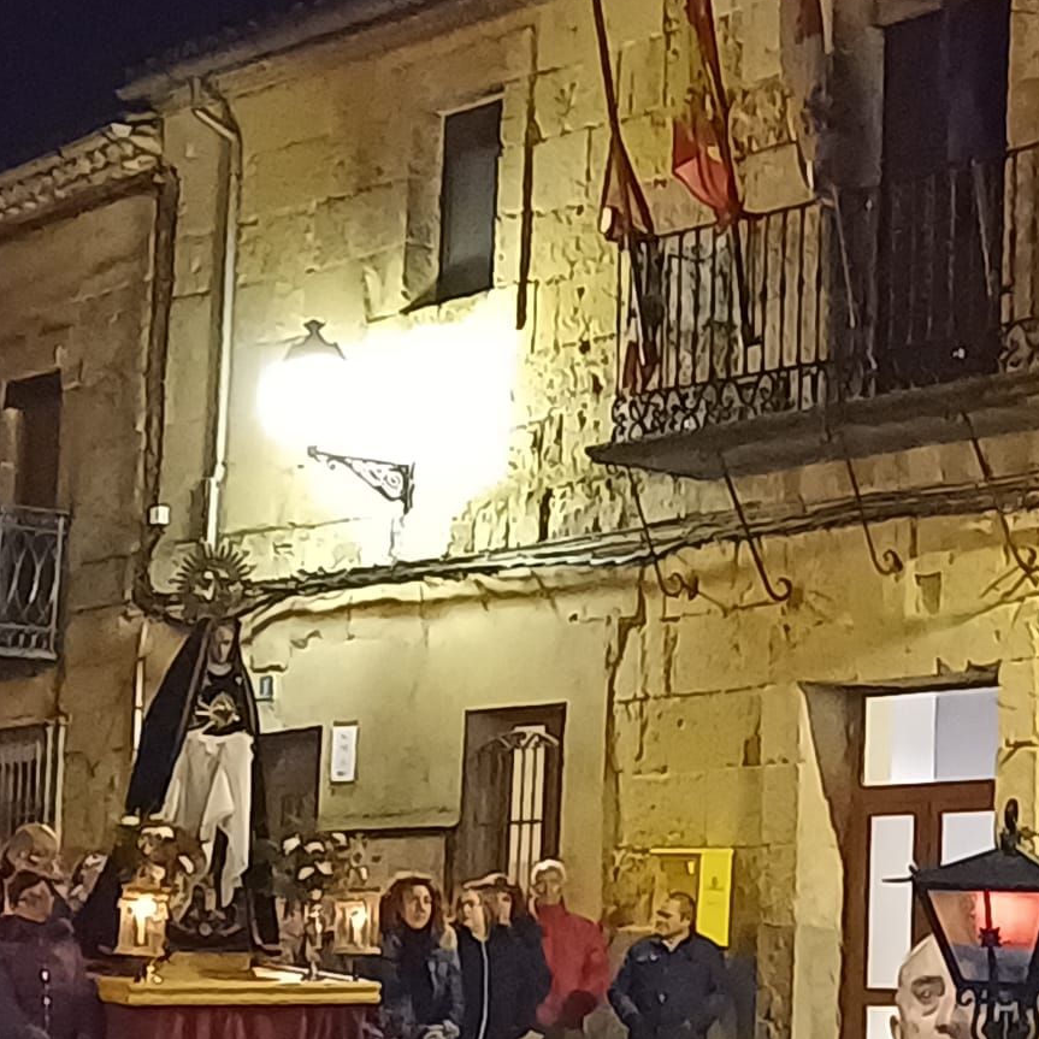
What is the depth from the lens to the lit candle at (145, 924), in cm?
1218.0
